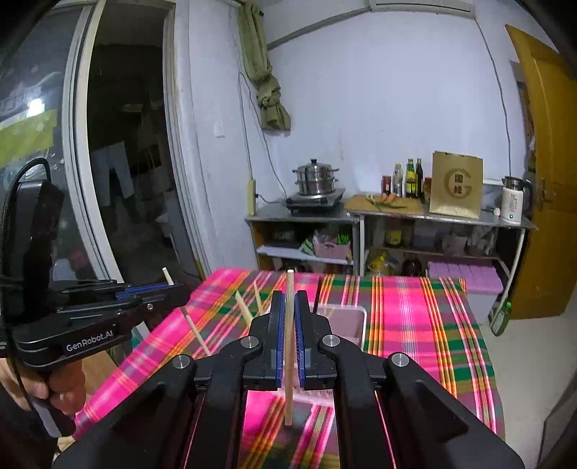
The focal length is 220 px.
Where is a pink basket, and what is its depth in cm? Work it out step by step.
Location: (323, 249)
Edges: (314, 250), (350, 250)
Size in pixels = 350 - 314 = 36 px
True size ≈ 22.0 cm
Depth = focal length × true size / size in pixels = 220 × 22.0 / 36 = 134.4 cm
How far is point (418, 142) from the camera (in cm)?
117.6
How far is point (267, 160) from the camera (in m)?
1.573
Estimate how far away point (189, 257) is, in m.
1.908
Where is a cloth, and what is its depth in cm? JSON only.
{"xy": [423, 318], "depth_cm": 41.0}
